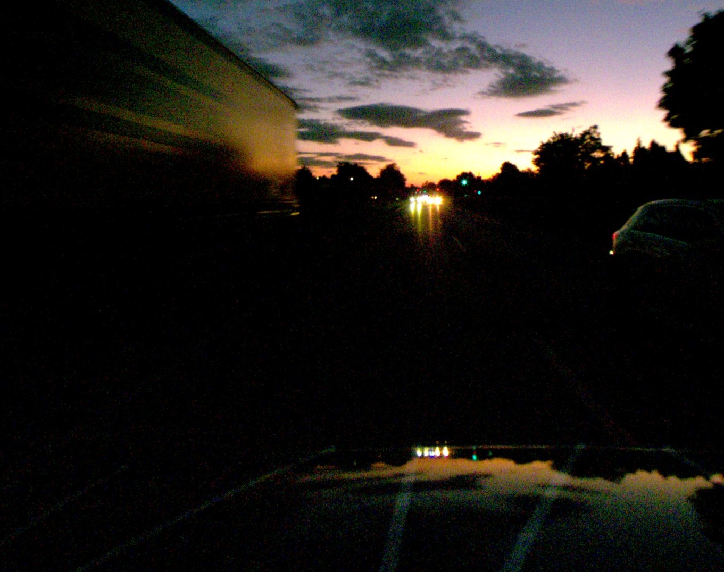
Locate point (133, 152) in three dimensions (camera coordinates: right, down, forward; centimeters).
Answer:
(-247, -147, 543)

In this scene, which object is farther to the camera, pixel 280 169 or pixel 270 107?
pixel 280 169

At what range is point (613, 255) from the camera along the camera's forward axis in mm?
5853

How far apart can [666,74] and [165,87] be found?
113 feet

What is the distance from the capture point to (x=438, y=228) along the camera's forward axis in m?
21.8

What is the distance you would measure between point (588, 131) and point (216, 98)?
206 ft

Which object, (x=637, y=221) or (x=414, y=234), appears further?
(x=414, y=234)

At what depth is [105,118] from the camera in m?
4.93

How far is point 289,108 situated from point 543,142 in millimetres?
65464

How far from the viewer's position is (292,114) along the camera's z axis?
454 inches

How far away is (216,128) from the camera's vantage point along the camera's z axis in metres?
7.48

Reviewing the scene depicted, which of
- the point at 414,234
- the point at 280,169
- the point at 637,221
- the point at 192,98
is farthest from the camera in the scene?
the point at 414,234

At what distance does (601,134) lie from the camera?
189 feet

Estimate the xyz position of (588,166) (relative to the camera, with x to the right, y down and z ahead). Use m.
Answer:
(26.94, -13.89, 53.65)

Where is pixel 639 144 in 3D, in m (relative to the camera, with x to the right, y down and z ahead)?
(35.85, -17.86, 56.92)

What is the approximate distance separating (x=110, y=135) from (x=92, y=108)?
31cm

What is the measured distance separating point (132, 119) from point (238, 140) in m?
3.12

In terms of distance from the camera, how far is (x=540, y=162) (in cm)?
7087

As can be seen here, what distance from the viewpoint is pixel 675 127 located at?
99.1 feet

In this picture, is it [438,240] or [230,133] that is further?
[438,240]

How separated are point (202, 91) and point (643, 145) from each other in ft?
213

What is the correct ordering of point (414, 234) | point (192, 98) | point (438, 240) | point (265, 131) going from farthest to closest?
point (414, 234)
point (438, 240)
point (265, 131)
point (192, 98)

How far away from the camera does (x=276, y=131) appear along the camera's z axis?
10540 millimetres
